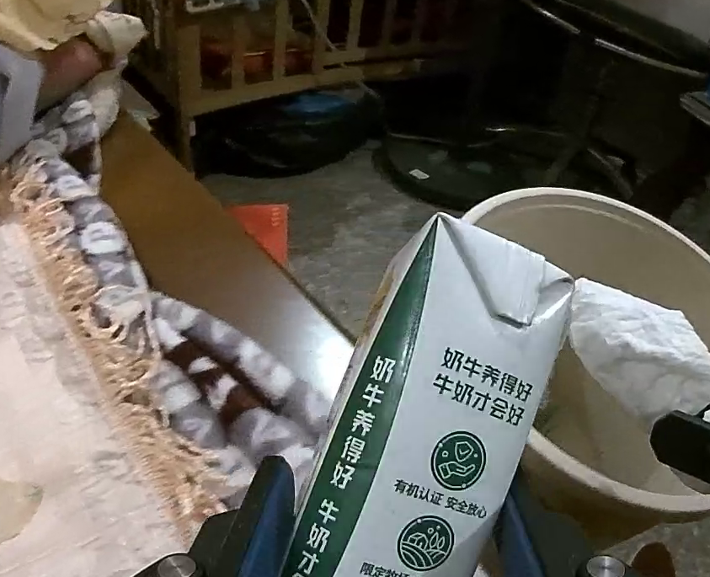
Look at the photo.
Of the two, the point at (457, 141) and the pink bedspread located at (60, 404), the one nearest the camera is the pink bedspread located at (60, 404).
Of the two, the milk carton located at (409, 472) and the point at (507, 136), the one nearest the camera is the milk carton located at (409, 472).
Of the two, the brown-and-white fringed blanket located at (194, 371) and the tissue located at (632, 345), the one nearest the camera is the tissue.
Of the two, the point at (150, 439) and the point at (250, 297), the one nearest the camera is the point at (150, 439).
